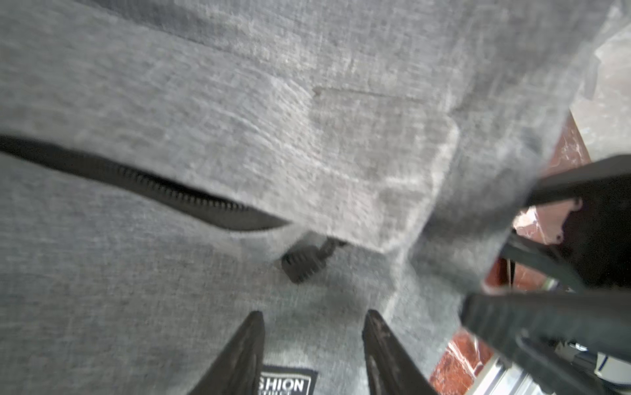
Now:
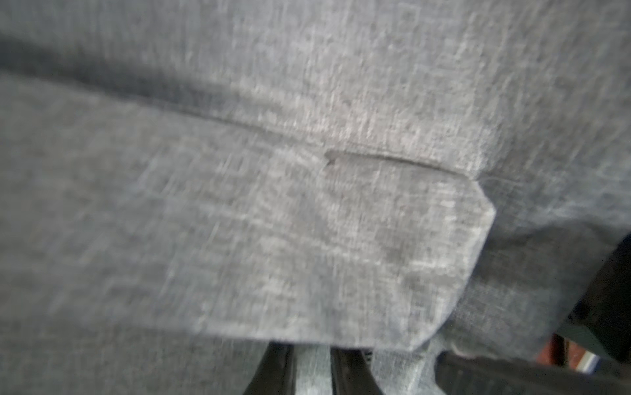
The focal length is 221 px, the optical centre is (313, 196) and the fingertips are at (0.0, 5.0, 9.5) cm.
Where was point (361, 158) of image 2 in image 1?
[345, 92]
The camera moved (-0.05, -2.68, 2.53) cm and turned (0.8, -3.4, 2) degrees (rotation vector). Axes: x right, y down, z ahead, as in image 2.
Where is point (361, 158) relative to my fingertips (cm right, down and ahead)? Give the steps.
In image 1: (345, 92)
Lens distortion: small, but non-square pixels can throw off triangulation
Depth ≈ 7.7 cm
Right of the camera = (x - centre x) · depth / focal length = (361 - 313) · 7.7 / 221 = 1.7 cm
Down from the camera = (y - centre y) · depth / focal length = (158 - 196) · 7.7 / 221 = -1.3 cm
Offset = (right, down, depth) - fingertips = (1.7, -1.3, 7.7) - (0.0, 5.0, 9.5) = (1.7, -6.3, -1.8) cm
Would the fingertips close on that exact spot? no
